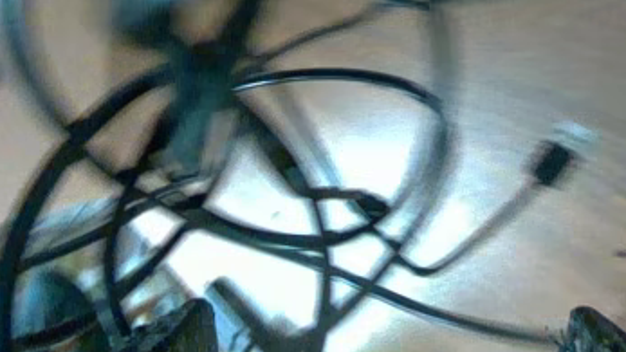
[INFO] the spot at pixel <468, 2> camera depth (centimeters): 38.6
[INFO] 3D dist the spot at pixel <549, 268> to the spot at pixel <468, 2> (centimeters): 18.7
[INFO] lens-to-spot at pixel <473, 98> distance (centimeters): 39.7
